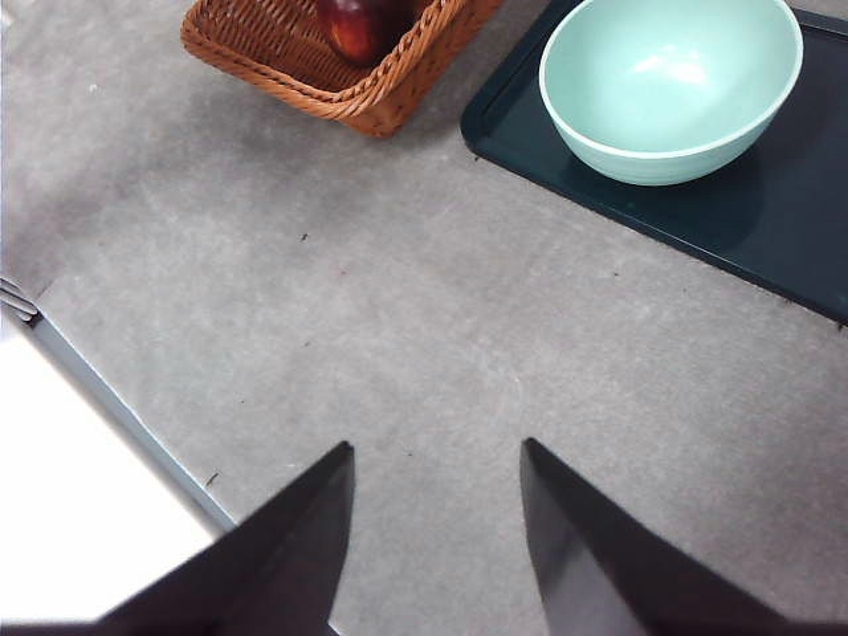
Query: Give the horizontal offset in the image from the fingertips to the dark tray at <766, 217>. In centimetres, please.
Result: Looks like 16.8 centimetres right.
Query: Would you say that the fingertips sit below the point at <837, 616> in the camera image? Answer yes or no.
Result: No.
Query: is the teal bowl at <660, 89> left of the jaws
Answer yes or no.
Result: No
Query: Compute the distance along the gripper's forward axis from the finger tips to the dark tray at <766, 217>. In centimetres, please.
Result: About 19.7 centimetres, forward only.
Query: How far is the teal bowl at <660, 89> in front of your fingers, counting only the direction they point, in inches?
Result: Approx. 10.7 inches.
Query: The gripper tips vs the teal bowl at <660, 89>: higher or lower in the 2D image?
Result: The gripper tips are lower in the 2D image.
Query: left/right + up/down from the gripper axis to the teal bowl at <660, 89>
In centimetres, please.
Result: Go 13.2 centimetres right and 6.9 centimetres up.
